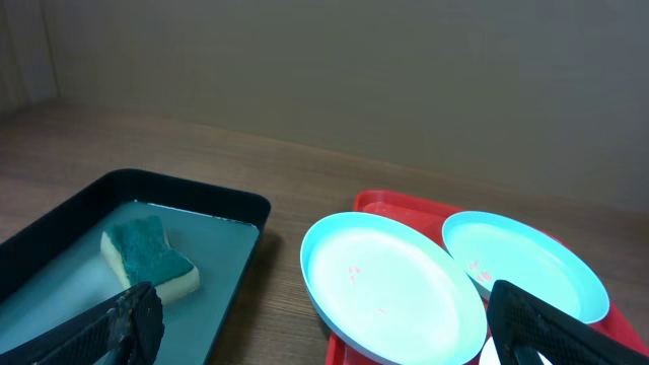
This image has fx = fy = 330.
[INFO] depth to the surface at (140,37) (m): 0.56
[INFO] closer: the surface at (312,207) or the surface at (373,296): surface at (373,296)
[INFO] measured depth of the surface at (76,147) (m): 0.48
